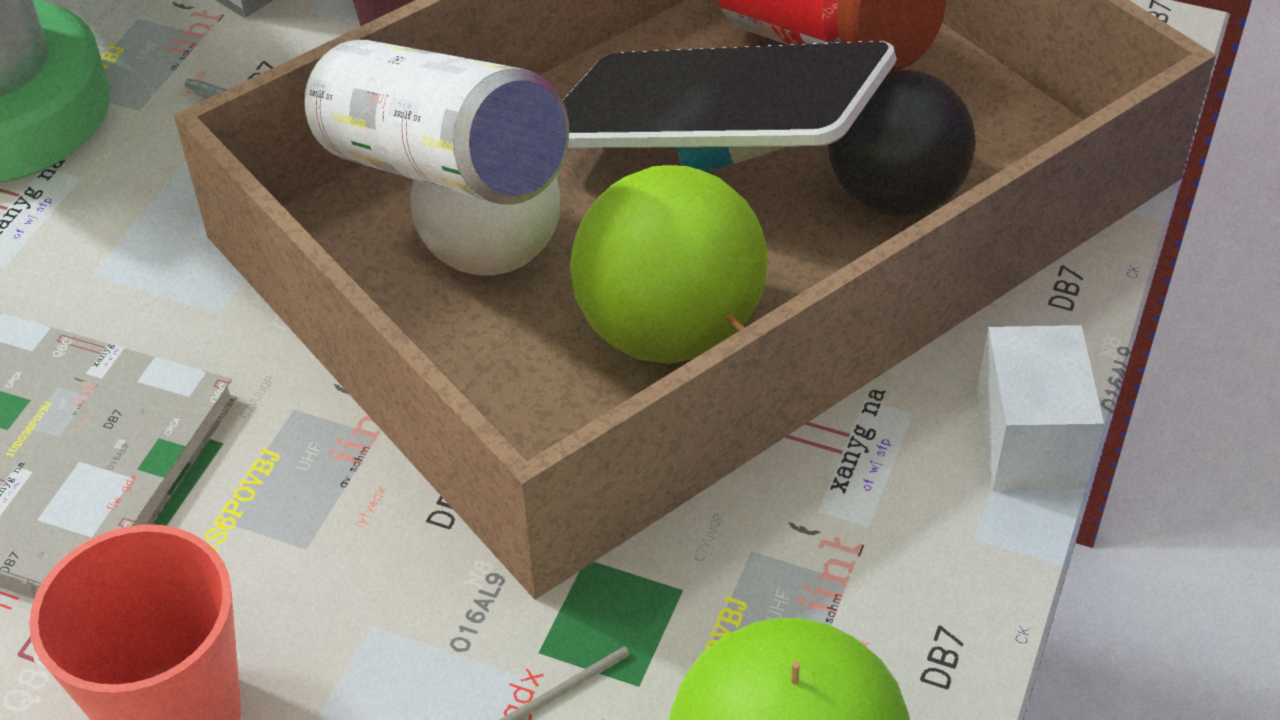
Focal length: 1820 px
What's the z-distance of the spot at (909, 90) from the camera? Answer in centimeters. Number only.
80.6
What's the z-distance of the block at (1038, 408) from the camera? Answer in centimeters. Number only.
71.9
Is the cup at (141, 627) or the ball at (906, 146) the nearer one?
cup
